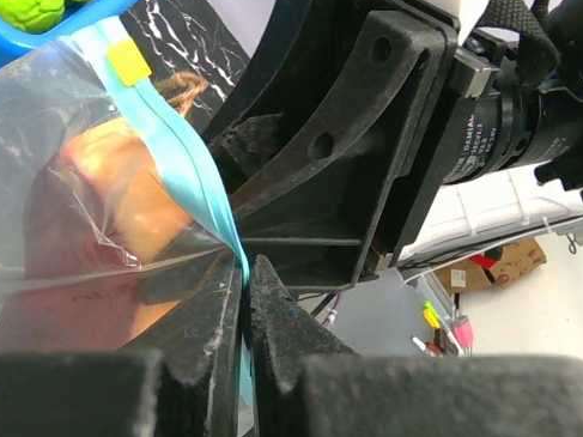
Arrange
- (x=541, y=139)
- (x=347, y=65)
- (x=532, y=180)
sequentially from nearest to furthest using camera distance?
(x=347, y=65)
(x=541, y=139)
(x=532, y=180)

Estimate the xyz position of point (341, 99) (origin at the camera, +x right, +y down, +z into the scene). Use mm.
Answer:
(15, -36, 158)

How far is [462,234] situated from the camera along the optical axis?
52.7 cm

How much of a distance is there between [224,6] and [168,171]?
0.662 m

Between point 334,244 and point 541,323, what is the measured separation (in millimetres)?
3047

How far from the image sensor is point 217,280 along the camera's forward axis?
116mm

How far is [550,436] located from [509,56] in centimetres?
19.7

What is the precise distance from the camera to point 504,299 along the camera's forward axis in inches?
121.87

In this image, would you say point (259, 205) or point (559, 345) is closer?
point (259, 205)

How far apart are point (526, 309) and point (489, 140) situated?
10.111 feet

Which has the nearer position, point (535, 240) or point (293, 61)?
point (293, 61)

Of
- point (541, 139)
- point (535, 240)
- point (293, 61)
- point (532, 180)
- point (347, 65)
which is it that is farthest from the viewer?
point (535, 240)

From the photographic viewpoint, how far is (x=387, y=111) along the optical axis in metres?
0.161

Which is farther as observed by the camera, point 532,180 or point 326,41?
point 532,180

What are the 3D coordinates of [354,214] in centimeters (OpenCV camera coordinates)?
(2.2, -0.1, 18.4)

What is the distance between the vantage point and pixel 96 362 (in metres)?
0.033

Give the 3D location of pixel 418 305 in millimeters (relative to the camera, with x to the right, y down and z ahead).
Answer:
(223, 154, 947)

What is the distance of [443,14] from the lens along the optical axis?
0.520 ft

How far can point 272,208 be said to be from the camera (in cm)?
17.5

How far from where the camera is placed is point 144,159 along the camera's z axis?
129 mm

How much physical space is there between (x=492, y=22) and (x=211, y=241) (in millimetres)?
126

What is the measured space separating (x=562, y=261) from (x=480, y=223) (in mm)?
2881

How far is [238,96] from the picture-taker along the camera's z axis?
0.622ft
